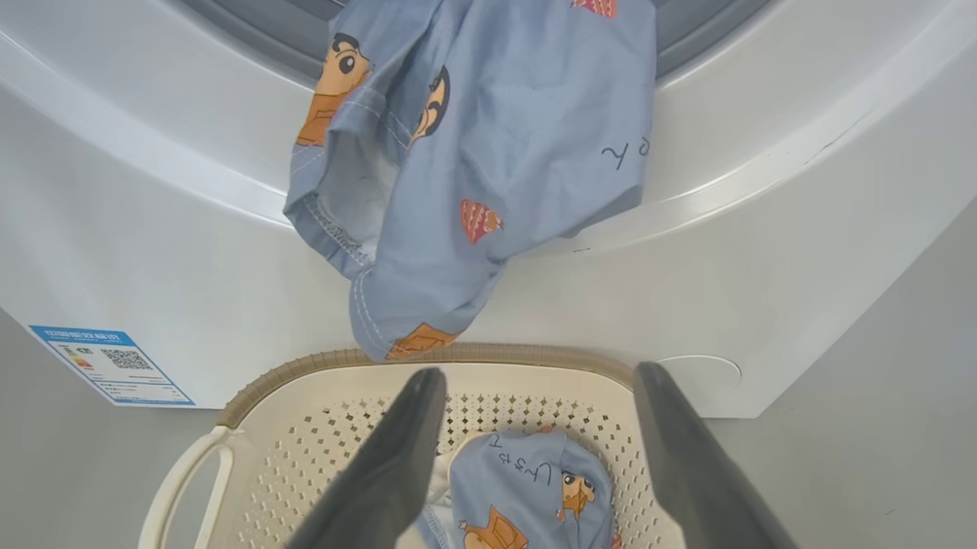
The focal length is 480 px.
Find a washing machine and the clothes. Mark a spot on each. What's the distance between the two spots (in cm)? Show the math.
Washing machine: at (806, 210), depth ≈ 24.2 cm
Clothes: at (534, 121), depth ≈ 17.7 cm
Gap across the image ≈ 14.0 cm
Depth gap = 24.2 - 17.7 = 6.5 cm
Distance = √(gap across the image² + depth gap²) = √(14.0² + 6.5²) = 15.4 cm
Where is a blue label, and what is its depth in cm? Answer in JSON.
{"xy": [111, 364], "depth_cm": 33.6}
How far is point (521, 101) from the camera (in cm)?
17.6
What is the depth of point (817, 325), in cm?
32.7
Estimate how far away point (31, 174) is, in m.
0.21
